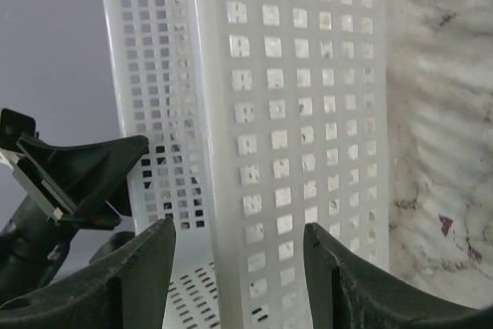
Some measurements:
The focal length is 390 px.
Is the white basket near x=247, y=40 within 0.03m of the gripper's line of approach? no
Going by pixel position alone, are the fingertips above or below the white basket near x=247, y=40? below
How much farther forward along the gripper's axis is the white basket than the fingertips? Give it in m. 0.043m
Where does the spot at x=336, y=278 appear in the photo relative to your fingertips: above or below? below
